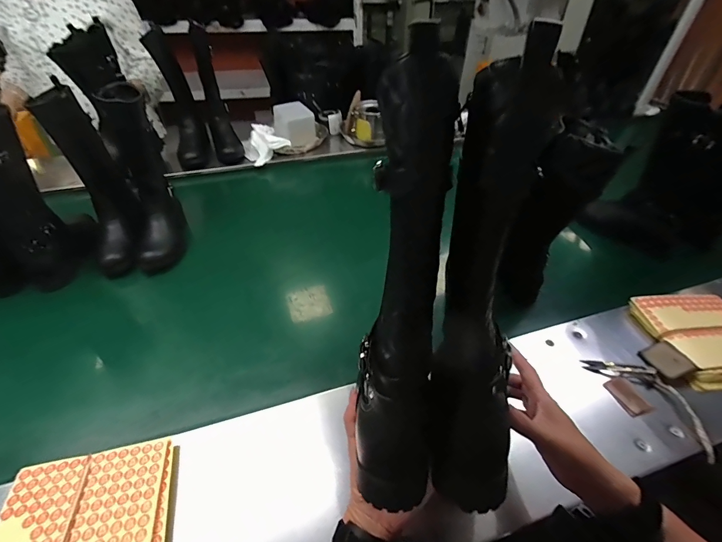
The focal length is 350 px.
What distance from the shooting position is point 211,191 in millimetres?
1325

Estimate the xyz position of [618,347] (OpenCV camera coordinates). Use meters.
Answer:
(0.460, 0.137, 0.629)

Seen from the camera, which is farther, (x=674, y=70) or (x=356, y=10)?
(x=356, y=10)

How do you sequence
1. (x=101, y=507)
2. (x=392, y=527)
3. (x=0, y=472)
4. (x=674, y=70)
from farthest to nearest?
1. (x=674, y=70)
2. (x=0, y=472)
3. (x=101, y=507)
4. (x=392, y=527)

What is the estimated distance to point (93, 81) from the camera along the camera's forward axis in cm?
89.4

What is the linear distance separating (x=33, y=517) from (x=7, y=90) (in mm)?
1403

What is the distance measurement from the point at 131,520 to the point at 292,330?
361 mm

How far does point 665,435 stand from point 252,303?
73.6 cm

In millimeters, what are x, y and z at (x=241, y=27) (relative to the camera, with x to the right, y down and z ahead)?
(-688, -1400, 2017)

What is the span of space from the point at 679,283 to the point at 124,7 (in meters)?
1.887

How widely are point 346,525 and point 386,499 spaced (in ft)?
0.273

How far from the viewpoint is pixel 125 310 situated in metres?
0.717

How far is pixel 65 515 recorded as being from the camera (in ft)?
1.318

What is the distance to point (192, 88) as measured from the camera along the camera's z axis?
1166mm

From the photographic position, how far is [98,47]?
0.910m

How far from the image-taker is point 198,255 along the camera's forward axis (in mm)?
828

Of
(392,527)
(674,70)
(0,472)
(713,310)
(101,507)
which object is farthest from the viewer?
(674,70)

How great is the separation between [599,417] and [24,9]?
5.658 ft

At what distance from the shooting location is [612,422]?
0.523 meters

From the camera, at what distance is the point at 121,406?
56.4cm

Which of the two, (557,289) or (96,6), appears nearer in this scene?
(557,289)

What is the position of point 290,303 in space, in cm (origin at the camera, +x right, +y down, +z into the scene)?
(-14.8, 6.6, 73.2)

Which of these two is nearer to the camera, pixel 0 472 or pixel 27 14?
pixel 0 472
